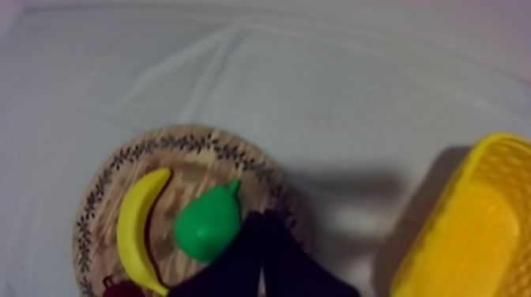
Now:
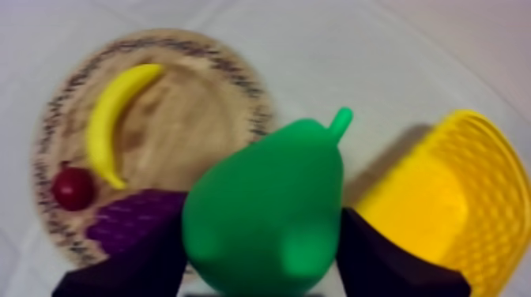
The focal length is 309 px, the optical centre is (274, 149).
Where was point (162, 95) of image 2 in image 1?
[178, 196]
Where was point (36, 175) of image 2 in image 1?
[85, 292]
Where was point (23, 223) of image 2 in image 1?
out of view
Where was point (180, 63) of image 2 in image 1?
[186, 160]
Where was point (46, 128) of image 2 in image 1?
[81, 247]
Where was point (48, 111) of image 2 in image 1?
[78, 231]
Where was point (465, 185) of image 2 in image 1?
[510, 197]
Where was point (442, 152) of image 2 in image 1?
[477, 173]
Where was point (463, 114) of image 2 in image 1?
[491, 139]
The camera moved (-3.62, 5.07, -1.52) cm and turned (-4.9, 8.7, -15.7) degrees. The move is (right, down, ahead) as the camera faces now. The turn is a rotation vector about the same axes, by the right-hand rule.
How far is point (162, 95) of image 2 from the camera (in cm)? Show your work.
Match in image 1: (178, 196)
Lens distortion: too large to triangulate
Estimated depth ≈ 33.7 cm
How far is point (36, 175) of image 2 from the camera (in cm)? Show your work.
Match in image 1: (85, 292)
Lens distortion: too large to triangulate
Estimated depth ≈ 29.2 cm
